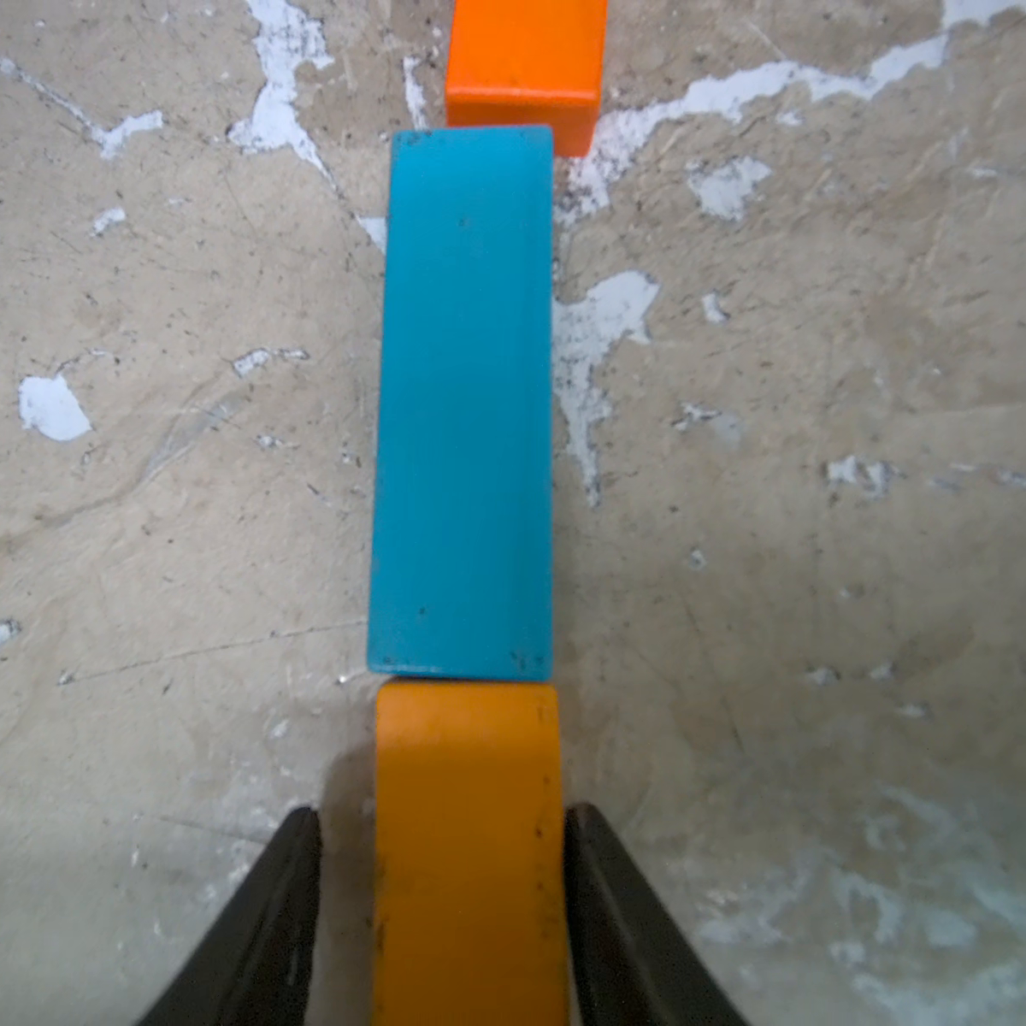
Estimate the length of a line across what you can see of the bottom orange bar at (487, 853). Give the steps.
Actual size ~ 2.8 cm
Edges: (375, 853), (562, 853)
Size in pixels = 562 - 375 = 187 px
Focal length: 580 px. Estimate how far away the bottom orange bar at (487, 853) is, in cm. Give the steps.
Distance from the camera = focal length * actual size / size in pixels = 580 * 2.8 / 187 = 8.7 cm
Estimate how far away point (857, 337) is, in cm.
10.8
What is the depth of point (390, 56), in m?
0.12
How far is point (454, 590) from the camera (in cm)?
9.2
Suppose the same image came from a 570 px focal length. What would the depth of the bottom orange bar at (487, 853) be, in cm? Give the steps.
Distance from the camera = focal length * actual size / size in pixels = 570 * 2.8 / 187 = 8.5 cm
